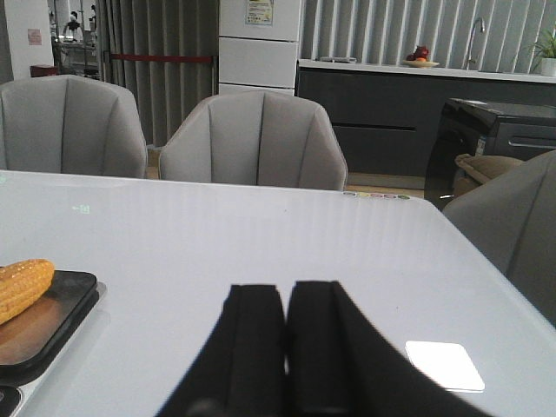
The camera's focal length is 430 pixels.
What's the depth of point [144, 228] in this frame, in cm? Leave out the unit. 66.2
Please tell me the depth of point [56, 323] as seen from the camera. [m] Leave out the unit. 0.368
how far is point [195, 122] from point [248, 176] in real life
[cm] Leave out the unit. 20.2
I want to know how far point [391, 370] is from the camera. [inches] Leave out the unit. 3.0
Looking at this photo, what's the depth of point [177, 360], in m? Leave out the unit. 0.392
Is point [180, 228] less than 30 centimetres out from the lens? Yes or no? no
